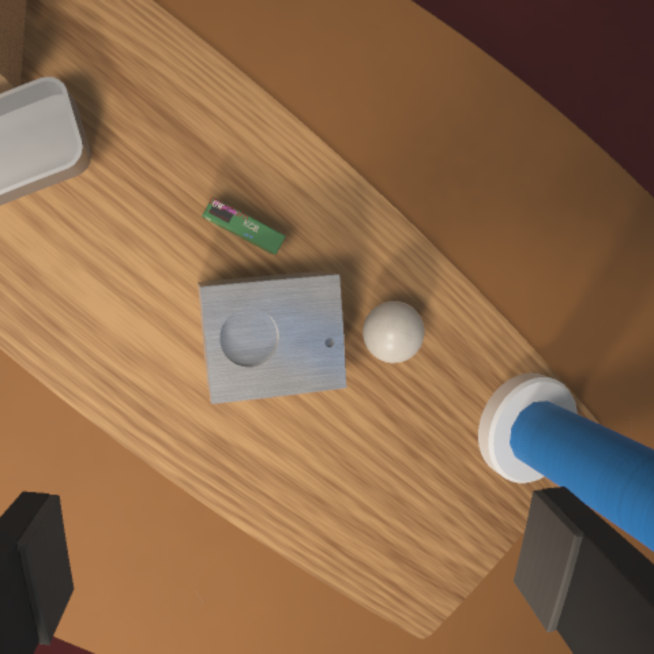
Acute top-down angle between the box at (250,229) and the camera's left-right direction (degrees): 29 degrees
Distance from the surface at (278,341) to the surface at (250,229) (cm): 7.4 cm
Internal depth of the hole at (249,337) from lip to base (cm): 0.8 cm
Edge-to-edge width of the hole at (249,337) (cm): 3.6 cm
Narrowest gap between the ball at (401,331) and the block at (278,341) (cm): 2.2 cm
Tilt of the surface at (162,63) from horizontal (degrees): 0 degrees
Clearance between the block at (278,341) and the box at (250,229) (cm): 1.5 cm
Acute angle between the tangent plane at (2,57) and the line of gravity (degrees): 0 degrees
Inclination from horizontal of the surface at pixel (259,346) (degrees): 0 degrees
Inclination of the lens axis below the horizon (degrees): 73 degrees
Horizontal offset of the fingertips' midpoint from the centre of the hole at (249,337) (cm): 2.0 cm
